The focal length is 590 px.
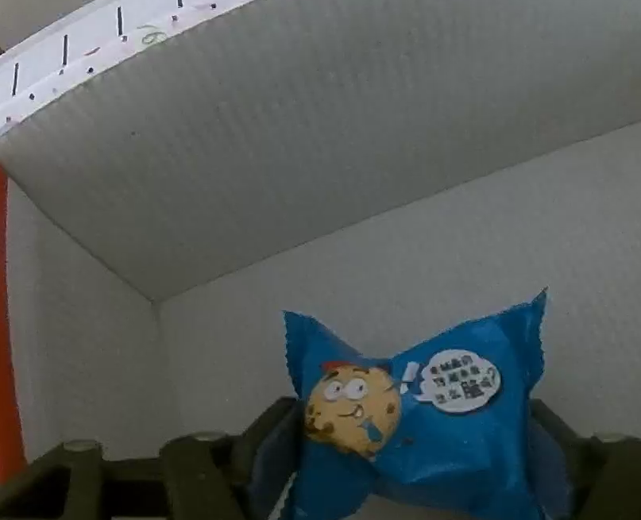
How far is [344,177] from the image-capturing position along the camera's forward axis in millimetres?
192

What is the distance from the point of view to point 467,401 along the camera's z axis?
0.442ft

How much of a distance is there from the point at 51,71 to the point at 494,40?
26.2 centimetres

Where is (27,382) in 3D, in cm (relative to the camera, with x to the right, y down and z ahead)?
(-6.7, 2.6, 12.0)

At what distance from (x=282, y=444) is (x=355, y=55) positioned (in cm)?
9.9

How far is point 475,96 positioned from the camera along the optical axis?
0.175 metres

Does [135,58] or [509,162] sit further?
[509,162]

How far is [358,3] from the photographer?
137 mm

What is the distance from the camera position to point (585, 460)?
0.309 feet

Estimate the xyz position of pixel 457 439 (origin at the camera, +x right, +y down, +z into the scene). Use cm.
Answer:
(3.1, 4.2, 13.0)

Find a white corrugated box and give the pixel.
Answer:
(426,90)

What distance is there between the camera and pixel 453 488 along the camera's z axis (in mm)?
127

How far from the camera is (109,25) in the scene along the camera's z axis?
0.313m

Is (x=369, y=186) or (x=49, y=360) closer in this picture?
(x=49, y=360)

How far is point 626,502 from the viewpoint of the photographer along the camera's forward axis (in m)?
0.070

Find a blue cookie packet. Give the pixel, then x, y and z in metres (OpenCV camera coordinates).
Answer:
(426, 408), at (0.024, 0.035, 0.136)

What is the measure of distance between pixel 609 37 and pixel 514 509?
145 mm

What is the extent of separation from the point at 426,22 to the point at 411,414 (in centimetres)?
10.0

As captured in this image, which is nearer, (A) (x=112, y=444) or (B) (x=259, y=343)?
(A) (x=112, y=444)
